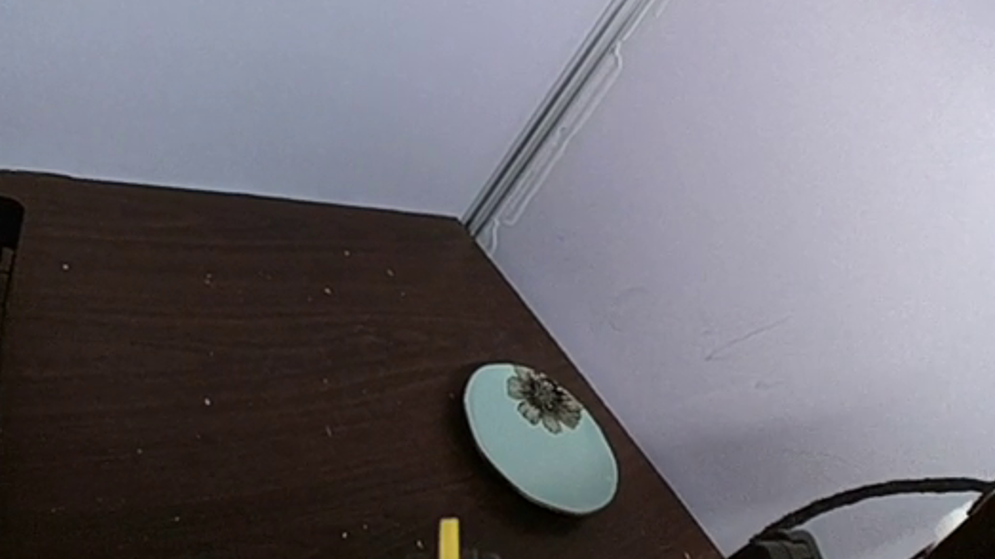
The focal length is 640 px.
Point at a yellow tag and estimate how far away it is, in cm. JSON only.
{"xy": [449, 548], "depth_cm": 8.9}
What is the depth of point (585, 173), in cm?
91.9
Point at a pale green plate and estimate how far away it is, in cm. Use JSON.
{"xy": [539, 438], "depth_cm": 66.7}
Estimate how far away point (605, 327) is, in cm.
88.2
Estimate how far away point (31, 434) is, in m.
0.37
